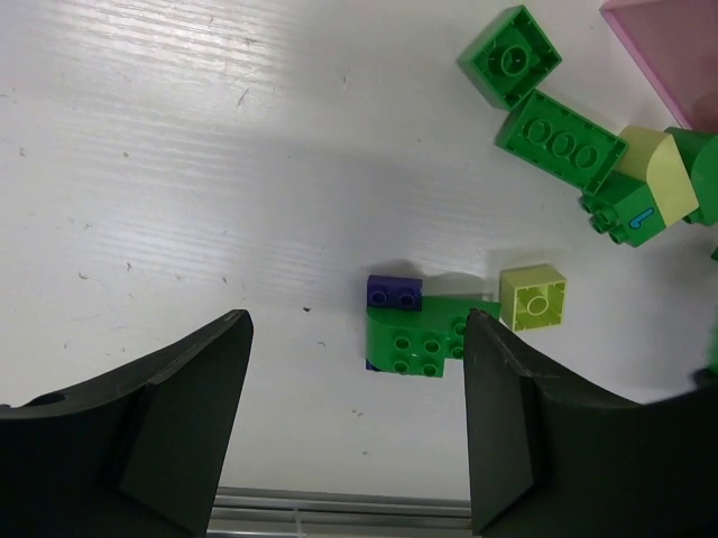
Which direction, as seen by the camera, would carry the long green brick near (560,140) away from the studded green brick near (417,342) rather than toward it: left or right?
Right.

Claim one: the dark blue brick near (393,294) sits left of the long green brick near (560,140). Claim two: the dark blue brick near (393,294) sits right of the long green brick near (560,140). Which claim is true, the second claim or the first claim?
The first claim.

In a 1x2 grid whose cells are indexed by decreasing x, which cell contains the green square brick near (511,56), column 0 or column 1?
Column 0.

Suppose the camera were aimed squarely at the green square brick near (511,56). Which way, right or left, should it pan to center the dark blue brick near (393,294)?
Left.

